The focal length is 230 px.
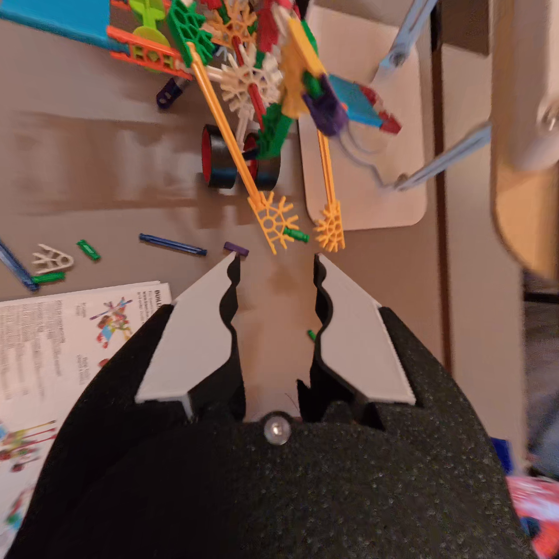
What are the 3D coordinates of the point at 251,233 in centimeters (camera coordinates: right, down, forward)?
(-2.8, -4.5, 23.2)

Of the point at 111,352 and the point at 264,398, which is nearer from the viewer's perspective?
the point at 111,352

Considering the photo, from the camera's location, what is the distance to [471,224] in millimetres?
333

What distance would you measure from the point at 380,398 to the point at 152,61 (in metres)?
0.18

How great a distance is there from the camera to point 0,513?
0.534 ft

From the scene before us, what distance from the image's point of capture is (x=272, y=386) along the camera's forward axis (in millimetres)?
246

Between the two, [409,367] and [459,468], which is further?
[409,367]

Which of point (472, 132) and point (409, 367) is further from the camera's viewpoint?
point (472, 132)

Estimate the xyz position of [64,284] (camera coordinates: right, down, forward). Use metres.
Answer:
(-0.170, 0.004, 0.185)

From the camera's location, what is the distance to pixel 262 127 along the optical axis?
5.02 inches

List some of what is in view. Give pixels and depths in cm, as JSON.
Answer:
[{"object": "dark blue rod", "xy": [172, 243], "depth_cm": 20.4}, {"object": "white connector", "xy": [54, 259], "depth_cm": 17.8}]

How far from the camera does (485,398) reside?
35.7cm

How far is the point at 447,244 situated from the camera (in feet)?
1.05

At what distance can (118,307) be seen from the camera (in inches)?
7.38

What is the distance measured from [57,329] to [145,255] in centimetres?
8.1

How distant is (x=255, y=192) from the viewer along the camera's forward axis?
13.9 centimetres

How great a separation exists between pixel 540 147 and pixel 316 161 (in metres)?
0.18

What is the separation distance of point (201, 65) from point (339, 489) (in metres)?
0.17
